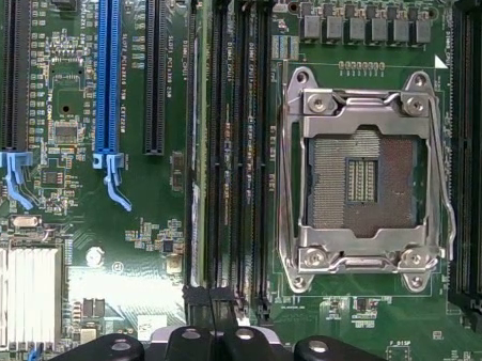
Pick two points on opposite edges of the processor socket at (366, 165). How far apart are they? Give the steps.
Real size ≈ 8.4 cm
Endpoints: (366, 91), (366, 272)
Apparent size = 272 − 91 = 181 px
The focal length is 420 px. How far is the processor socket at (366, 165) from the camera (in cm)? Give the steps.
Depth = focal length × real size / apparent size = 420 × 8.4 / 181 = 19.5 cm
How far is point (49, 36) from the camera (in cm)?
19.0
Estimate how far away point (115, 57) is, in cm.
18.7
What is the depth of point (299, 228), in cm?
19.1
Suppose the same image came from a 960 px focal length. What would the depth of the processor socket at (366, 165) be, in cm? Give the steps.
Depth = focal length × real size / apparent size = 960 × 8.4 / 181 = 44.6 cm
